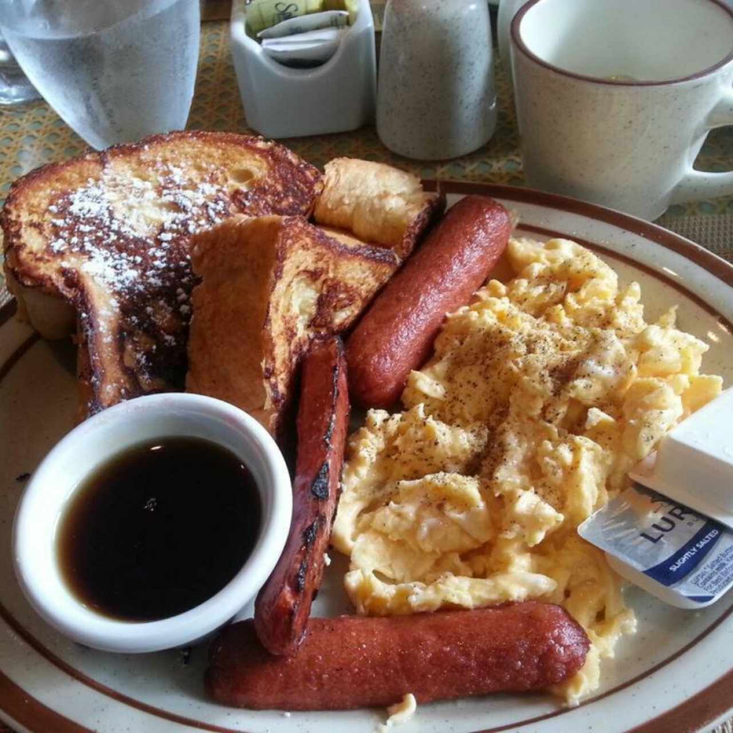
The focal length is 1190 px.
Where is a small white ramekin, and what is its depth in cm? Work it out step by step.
Position in the image: (91, 458)
Edges: (28, 597), (265, 432)
Size in pixels = sqrt((265 - 28)^2 + (597 - 432)^2) = 289 px
Actual size ≈ 8.1 cm
Distance = focal length * actual size / size in pixels = 1190 * 8.1 / 289 = 33.4 cm
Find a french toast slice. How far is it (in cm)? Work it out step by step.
Position in the image: (272, 306)
Edges: (199, 392), (331, 236)
Size in pixels = sqrt((331 - 199)^2 + (392 - 236)^2) = 204 px
Actual size ≈ 6.6 cm
Distance = focal length * actual size / size in pixels = 1190 * 6.6 / 204 = 38.5 cm
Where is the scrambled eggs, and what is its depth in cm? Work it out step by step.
Position in the image: (515, 448)
Edges: (405, 613), (633, 283)
Size in pixels = sqrt((633 - 405)^2 + (613 - 283)^2) = 401 px
Actual size ≈ 12.2 cm
Distance = focal length * actual size / size in pixels = 1190 * 12.2 / 401 = 36.2 cm
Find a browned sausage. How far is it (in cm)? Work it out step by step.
Position in the image: (398, 659)
Edges: (204, 677), (588, 642)
Size in pixels = sqrt((588 - 204)^2 + (677 - 642)^2) = 386 px
Actual size ≈ 10.3 cm
Distance = focal length * actual size / size in pixels = 1190 * 10.3 / 386 = 31.8 cm
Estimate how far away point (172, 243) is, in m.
0.410
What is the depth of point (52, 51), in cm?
45.8
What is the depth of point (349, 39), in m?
0.482
